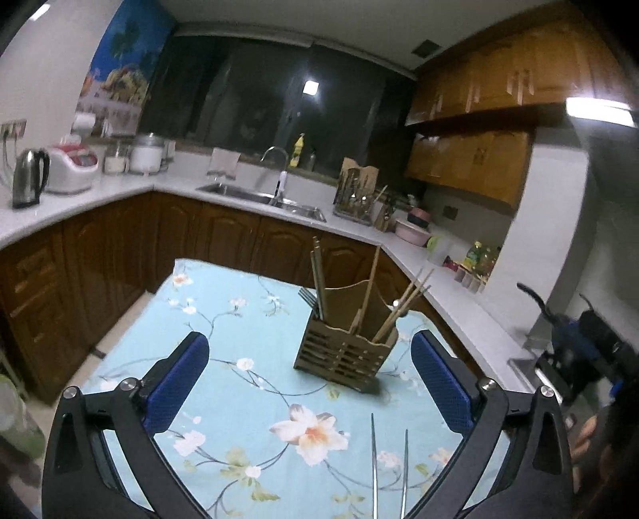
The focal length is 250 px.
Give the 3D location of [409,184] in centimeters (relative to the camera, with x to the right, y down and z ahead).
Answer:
(88.5, -67.8, 194.0)

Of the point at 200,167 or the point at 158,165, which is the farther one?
the point at 200,167

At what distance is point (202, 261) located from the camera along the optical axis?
1403mm

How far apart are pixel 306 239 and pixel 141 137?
4.528ft

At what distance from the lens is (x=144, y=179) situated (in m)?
1.259

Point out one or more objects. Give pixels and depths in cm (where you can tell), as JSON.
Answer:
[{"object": "counter", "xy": [120, 192], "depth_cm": 91.5}, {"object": "wooden holder", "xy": [346, 353], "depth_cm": 38.6}, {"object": "table", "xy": [224, 319], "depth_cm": 48.1}, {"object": "sink", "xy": [264, 200]}, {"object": "kettle", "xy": [30, 176]}]

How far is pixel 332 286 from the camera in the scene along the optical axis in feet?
4.935

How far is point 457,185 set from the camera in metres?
1.152

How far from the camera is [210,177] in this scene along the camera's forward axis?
171.4 cm

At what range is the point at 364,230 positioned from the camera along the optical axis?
5.184 ft

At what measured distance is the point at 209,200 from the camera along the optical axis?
1.265m

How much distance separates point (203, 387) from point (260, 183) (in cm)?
166.7

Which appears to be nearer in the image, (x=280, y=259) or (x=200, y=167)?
(x=280, y=259)

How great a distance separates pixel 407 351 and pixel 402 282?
1.885ft

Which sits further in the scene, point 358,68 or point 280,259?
point 358,68

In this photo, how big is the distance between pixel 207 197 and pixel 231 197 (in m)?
0.160

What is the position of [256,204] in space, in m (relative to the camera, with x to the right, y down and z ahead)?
(-0.291, -0.327, 1.352)

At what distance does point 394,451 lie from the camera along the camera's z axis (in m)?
0.285
